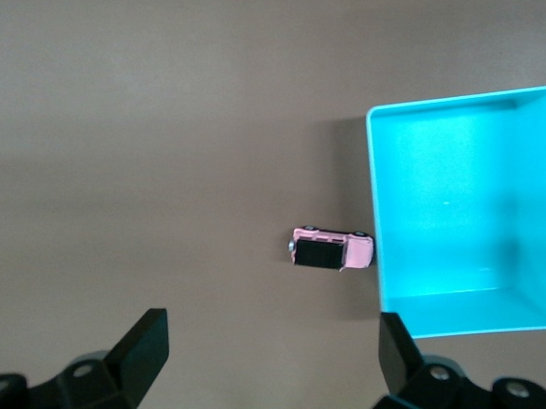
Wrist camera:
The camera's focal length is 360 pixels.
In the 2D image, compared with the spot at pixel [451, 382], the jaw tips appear higher.
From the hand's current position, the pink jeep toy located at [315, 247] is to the right.
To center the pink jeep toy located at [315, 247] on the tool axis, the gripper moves 4 centimetres to the right and 7 centimetres down.
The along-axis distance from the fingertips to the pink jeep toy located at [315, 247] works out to 36 centimetres.
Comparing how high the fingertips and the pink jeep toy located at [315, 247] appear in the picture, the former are lower.
